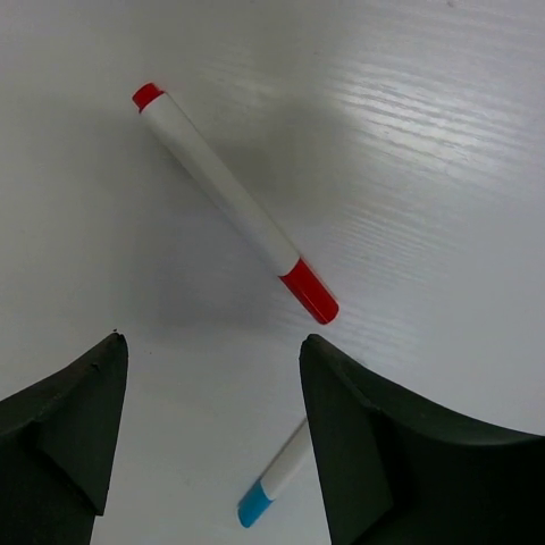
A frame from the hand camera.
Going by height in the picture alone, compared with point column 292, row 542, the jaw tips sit higher.
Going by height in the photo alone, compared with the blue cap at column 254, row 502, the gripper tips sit higher.
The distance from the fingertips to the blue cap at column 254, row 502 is 15 centimeters.
